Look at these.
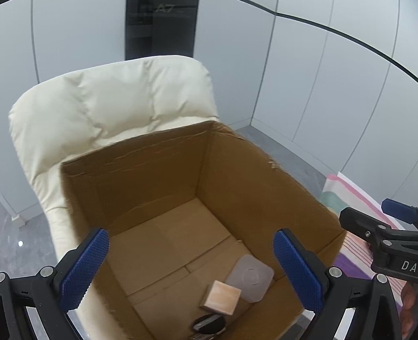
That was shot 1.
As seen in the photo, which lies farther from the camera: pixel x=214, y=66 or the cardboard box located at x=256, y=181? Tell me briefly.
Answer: Pixel x=214, y=66 is the farther one.
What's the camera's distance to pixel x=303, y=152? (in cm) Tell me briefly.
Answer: Roughly 145.6cm.
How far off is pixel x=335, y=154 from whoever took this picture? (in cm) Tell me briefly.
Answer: It's 124.4cm away.
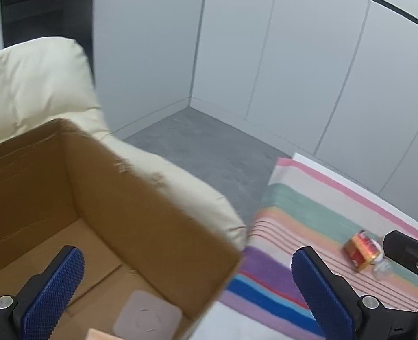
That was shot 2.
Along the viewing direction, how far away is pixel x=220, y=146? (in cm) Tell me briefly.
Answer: It's 142.0cm away.
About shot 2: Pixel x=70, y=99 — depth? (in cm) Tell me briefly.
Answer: About 42.0cm.
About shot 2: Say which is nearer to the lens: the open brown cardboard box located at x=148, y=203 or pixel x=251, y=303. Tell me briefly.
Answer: The open brown cardboard box located at x=148, y=203, it seems.
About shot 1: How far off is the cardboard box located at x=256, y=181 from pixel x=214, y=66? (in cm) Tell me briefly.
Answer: ~97.1cm
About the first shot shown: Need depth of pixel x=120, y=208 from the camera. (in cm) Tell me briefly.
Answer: About 34.6cm from the camera.
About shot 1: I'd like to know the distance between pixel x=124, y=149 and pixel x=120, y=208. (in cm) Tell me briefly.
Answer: ~13.6cm
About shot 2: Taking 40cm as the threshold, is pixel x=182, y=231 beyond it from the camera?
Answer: No
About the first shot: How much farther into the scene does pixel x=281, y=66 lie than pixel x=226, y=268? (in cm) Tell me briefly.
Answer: Around 92.8cm, I think.
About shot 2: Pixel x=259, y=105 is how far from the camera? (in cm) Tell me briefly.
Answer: 143.5cm or so.
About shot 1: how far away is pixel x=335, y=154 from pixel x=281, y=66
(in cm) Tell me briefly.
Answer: Straight line: 77.1cm.
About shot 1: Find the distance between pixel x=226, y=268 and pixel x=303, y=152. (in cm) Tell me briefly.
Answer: Roughly 135.7cm in a straight line.
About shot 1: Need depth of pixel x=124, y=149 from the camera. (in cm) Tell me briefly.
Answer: The camera is 27.1cm from pixel x=124, y=149.
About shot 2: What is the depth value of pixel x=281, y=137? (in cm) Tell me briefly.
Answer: It's 145.5cm away.
